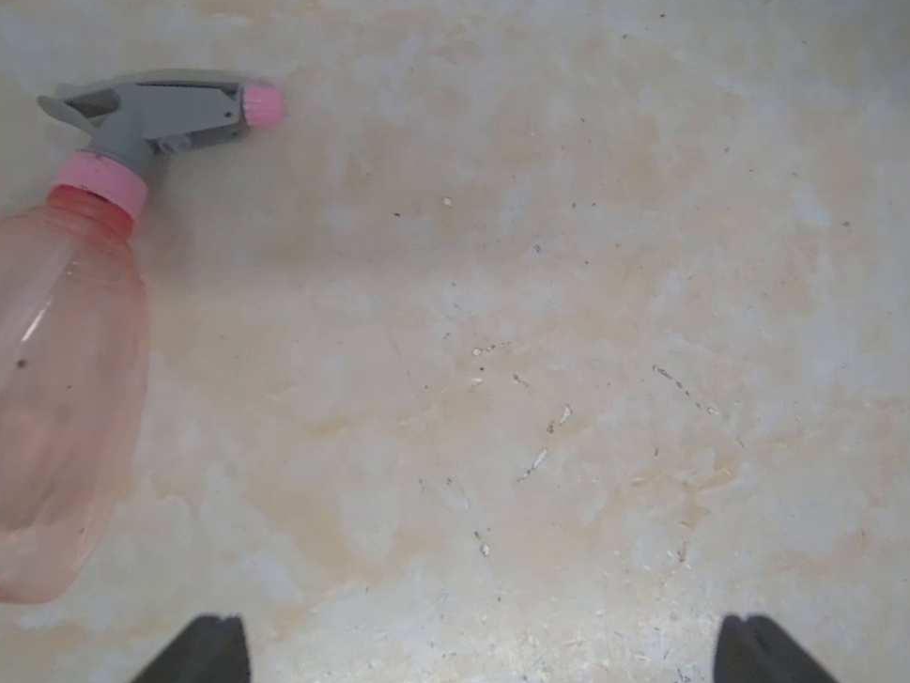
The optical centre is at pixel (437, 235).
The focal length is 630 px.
Prompt: What are the camera-frame x, y, z coordinates of the pink nozzle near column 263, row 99, in mm? The axes are x right, y down, z forward.
Response: -81, -67, 258

